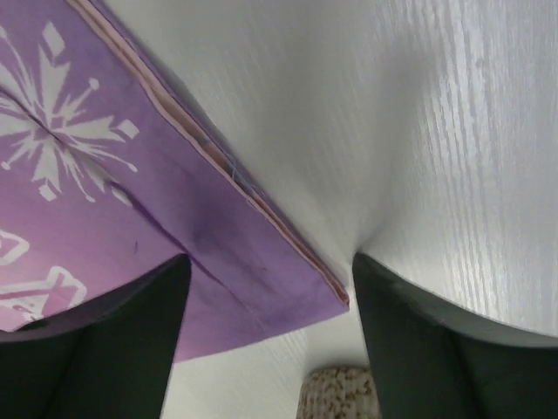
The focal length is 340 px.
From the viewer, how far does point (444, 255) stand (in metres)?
0.14

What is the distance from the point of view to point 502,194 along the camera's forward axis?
0.12 m

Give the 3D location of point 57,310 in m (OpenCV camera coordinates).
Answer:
(-0.132, 0.058, 0.201)

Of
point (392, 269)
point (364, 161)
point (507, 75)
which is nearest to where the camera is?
point (507, 75)

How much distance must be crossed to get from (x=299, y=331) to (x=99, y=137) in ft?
0.44

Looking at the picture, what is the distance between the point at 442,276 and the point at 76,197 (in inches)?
6.49

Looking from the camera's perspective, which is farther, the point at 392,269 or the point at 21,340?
the point at 392,269

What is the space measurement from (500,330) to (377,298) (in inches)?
1.85

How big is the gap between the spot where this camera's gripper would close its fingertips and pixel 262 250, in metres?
0.006

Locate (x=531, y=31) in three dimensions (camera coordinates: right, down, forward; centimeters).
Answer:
(6.9, -4.9, 9.2)

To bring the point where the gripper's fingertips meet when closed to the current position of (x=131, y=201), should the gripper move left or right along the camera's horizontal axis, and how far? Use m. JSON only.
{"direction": "left", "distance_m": 0.060}

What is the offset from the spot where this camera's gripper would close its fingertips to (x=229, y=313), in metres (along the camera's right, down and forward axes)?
(-0.023, 0.034, 0.034)

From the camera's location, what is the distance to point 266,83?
0.11 m

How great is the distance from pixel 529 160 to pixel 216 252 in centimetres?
12.6

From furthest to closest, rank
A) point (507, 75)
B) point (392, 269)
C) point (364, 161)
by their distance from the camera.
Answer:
point (392, 269) → point (364, 161) → point (507, 75)

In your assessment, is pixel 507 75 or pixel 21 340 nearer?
pixel 21 340

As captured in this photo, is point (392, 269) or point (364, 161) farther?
point (392, 269)

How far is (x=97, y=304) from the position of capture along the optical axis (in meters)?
0.09

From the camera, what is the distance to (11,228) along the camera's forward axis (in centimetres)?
16.8

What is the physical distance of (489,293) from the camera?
15.0cm

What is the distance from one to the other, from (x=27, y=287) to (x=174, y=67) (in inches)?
6.52

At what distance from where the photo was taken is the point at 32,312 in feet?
0.68

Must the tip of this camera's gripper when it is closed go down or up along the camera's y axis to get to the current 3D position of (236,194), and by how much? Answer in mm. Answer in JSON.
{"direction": "up", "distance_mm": 27}

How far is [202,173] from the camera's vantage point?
0.437ft

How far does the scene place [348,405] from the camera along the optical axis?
0.18 metres

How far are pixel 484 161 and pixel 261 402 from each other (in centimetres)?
21.4

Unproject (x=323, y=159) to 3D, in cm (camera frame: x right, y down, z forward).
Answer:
(1.6, -1.9, 12.3)
